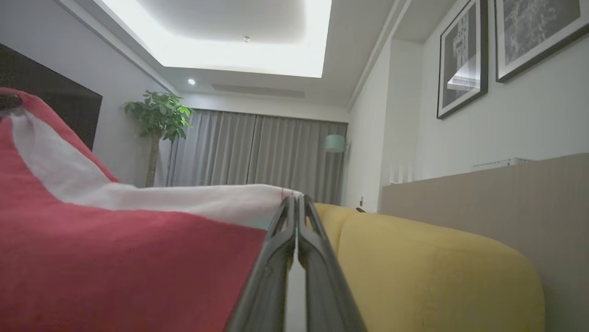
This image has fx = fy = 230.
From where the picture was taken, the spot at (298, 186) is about 146.5 in away.
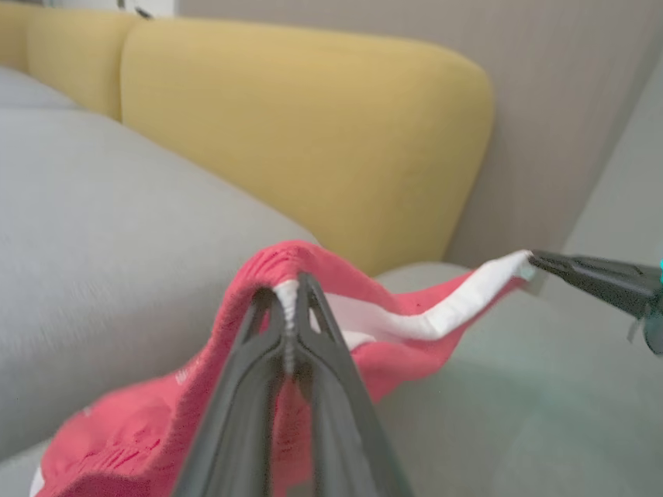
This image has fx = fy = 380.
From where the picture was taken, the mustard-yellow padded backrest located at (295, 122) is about 29.2 in away.
